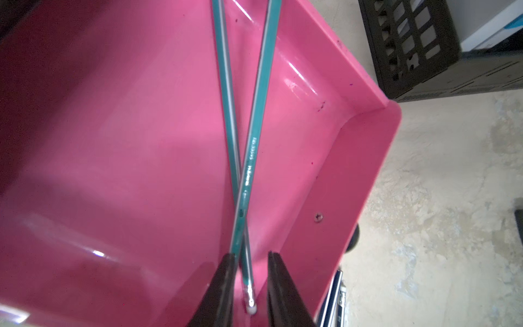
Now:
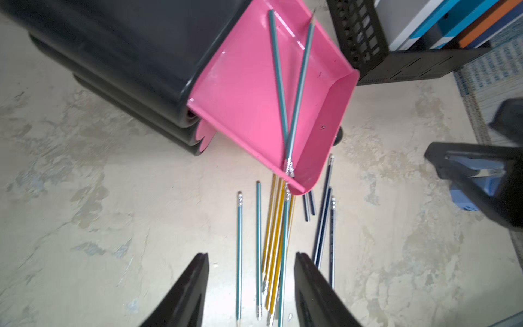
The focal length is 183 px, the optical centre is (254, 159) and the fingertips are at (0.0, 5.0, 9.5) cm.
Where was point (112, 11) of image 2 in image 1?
out of view
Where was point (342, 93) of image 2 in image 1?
[370, 141]
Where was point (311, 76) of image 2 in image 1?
[305, 110]
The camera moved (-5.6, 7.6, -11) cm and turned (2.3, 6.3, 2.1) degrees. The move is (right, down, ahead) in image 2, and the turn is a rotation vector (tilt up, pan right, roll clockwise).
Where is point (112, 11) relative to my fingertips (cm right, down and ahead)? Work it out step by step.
In image 1: out of view, so can't triangulate
Depth ≈ 13.1 cm
Right of the camera ≈ -10.2 cm
Down from the camera ≈ -9.9 cm
Offset = (right, down, depth) − fingertips = (-10.2, -9.9, 13.1) − (0.0, 5.0, 9.5) = (-10.2, -14.9, 3.6) cm
If I closed now, would that point be between the fingertips? no
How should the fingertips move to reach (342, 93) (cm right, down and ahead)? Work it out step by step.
In image 1: (370, 141)
Lens distortion: small
Without the rotation = (370, 141) rotated by (-2.3, -6.3, -2.1) degrees = (343, 146)
Parallax in y = 146 − 93 = 53 px
Pixels from centre = 146 − 159 = -13 px
Depth = (focal length × move down − pixels from centre × move ahead) ÷ parallax = (183 × 7.6 − (-13) × (-11)) ÷ 53 = (1390.8 − 143) ÷ 53 = 1247.8 ÷ 53 = 23.5 cm
Right of the camera ≈ 11.3 cm
Down from the camera ≈ -7.9 cm
Offset = (right, down, depth) − fingertips = (11.3, -7.9, 23.5) − (0.0, 5.0, 9.5) = (11.3, -12.9, 14.0) cm
If I closed now, would that point be between the fingertips? no
